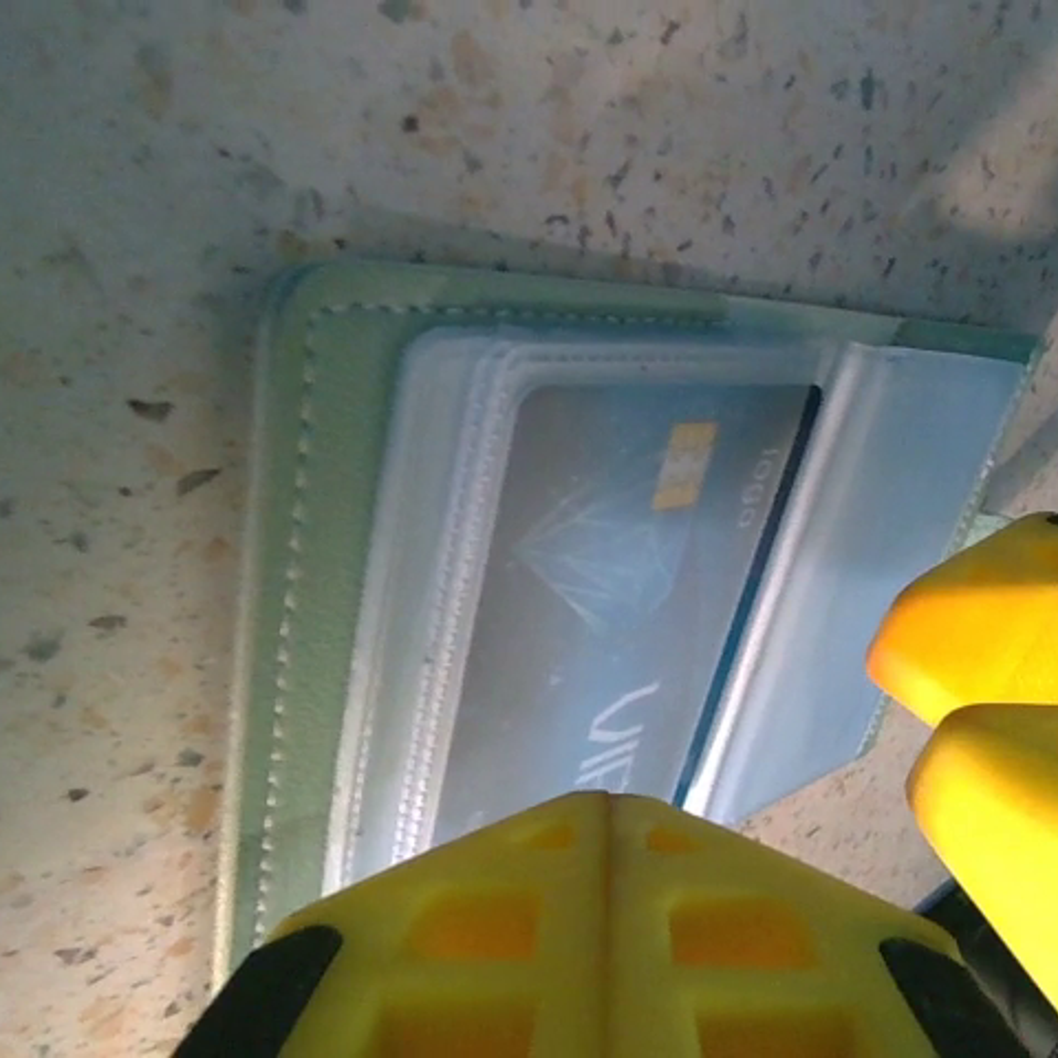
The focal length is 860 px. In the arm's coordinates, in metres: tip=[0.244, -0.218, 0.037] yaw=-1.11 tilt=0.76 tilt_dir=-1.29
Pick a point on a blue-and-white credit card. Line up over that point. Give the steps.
Blue-and-white credit card: at (620, 574)
Where the gripper would land: (504, 746)
Gap right in the picture ≈ 0.019 m
Gap up in the picture ≈ 0.017 m
Picture right, in the arm's axes = (cos(yaw), sin(yaw)) = (cos(-1.11), sin(-1.11)) = (0.445, -0.896)
Picture up, in the arm's axes = (-sin(yaw), cos(yaw)) = (0.896, 0.445)
Move = gap right · picture right + gap up · picture up = 0.019 · (0.445, -0.896) + 0.017 · (0.896, 0.445) = (0.024, -0.009) m
Target = tip + move = (0.244, -0.218) + (0.024, -0.009) = (0.268, -0.227) m
Length of the move = √(0.024² + (-0.009)²) = 0.026 m
Lined up before the move (within 0.02 m)? 0.026 ≥ 0.02, so no
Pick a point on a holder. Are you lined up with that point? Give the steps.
Holder: at (311, 552)
Where the gripper would land: (504, 746)
Gap right in the picture ≈ -0.015 m
Gap up in the picture ≈ 0.034 m
Picture right, in the arm's axes = (cos(yaw), sin(yaw)) = (cos(-1.11), sin(-1.11)) = (0.445, -0.896)
Picture up, in the arm's axes = (-sin(yaw), cos(yaw)) = (0.896, 0.445)
Move = gap right · picture right + gap up · picture up = -0.015 · (0.445, -0.896) + 0.034 · (0.896, 0.445) = (0.024, 0.029) m
Target = tip + move = (0.244, -0.218) + (0.024, 0.029) = (0.268, -0.189) m
Length of the move = √(0.024² + 0.029²) = 0.038 m
Lined up (within 0.02 m)? 0.038 ≥ 0.02, so no
